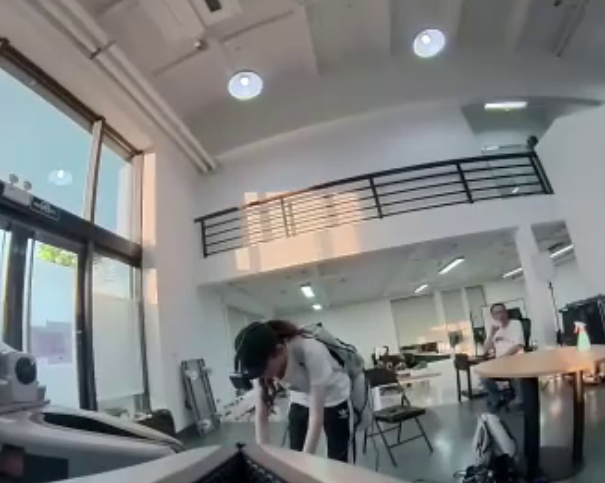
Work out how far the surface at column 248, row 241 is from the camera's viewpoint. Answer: 4.79 m.
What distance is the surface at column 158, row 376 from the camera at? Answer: 2.93 m.
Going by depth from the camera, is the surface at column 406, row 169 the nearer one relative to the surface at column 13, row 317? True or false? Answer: False.
